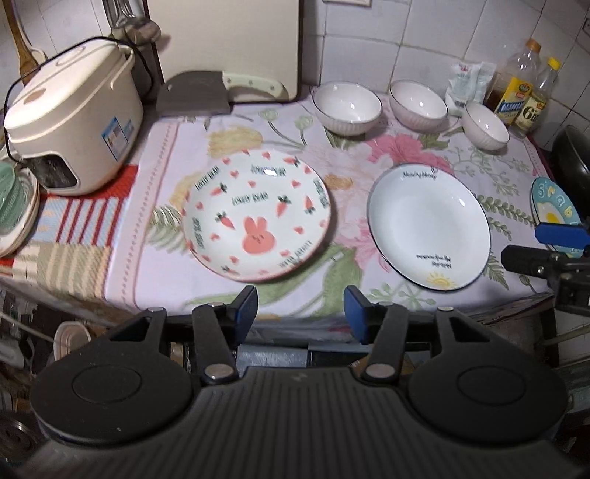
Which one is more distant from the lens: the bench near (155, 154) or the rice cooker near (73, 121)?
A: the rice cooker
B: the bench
B
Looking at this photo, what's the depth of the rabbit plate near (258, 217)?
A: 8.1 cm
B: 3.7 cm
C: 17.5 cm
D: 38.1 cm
D
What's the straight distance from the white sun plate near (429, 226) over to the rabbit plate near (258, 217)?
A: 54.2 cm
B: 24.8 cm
B
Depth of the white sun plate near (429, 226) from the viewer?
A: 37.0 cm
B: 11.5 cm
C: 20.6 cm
A
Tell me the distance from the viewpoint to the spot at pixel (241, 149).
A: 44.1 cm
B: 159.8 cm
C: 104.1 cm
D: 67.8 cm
A
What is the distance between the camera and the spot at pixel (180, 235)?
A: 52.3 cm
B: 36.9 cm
B
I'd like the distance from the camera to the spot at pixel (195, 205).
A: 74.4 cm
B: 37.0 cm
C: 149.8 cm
B
